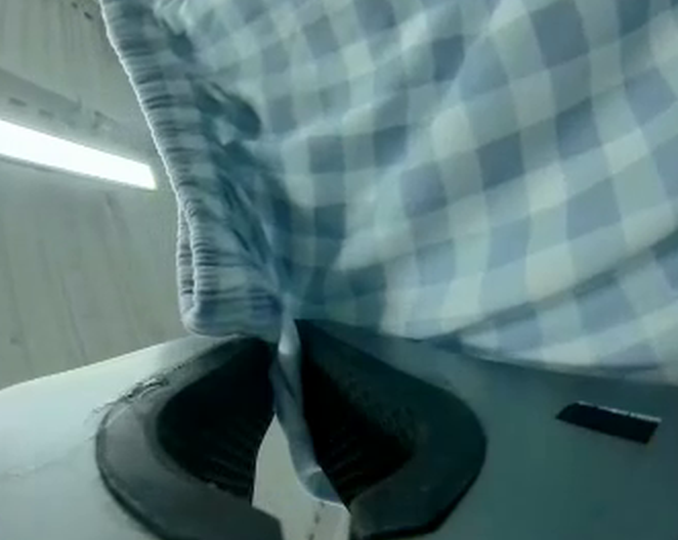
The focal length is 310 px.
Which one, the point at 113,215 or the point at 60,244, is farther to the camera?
the point at 113,215

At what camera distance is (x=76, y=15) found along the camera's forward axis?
1.778 meters

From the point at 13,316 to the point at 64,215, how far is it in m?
0.722

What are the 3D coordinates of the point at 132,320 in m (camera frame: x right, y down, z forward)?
(-1.258, 0.388, 1.736)

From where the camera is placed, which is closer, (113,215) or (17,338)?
(17,338)

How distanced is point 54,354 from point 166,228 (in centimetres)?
149.3

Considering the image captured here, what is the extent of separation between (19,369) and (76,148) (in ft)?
3.754

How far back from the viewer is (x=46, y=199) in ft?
4.268

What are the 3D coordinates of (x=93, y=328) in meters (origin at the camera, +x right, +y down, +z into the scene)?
(-1.304, 0.411, 1.435)

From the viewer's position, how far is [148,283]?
1.993 m

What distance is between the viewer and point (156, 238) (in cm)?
224.3

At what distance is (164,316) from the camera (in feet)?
6.706

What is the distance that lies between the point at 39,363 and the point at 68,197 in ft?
3.439

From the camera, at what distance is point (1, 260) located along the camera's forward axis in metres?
0.983

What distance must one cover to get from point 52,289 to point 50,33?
2370mm

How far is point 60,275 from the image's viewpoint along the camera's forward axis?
51.63 inches

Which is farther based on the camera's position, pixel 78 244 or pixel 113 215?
pixel 113 215

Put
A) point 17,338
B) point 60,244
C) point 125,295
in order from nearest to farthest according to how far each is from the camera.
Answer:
1. point 17,338
2. point 60,244
3. point 125,295

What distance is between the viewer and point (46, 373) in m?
1.097

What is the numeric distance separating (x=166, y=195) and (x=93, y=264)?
1246 millimetres

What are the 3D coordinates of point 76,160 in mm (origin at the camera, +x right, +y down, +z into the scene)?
(-1338, -484, 1168)

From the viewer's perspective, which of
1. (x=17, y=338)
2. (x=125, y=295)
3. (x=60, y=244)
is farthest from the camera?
(x=125, y=295)

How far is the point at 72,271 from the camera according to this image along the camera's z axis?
139.9 cm
